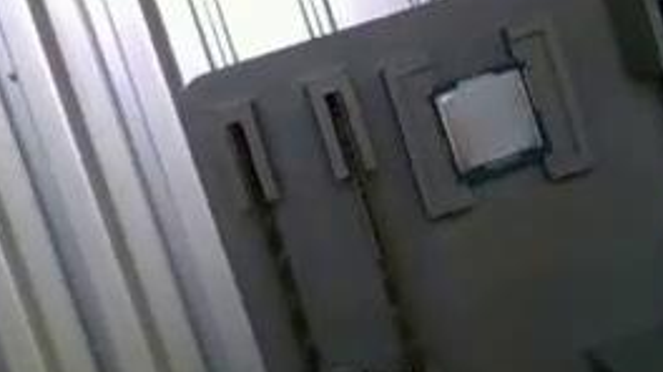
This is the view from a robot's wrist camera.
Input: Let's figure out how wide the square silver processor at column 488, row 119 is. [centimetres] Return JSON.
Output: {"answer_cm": 3.2}
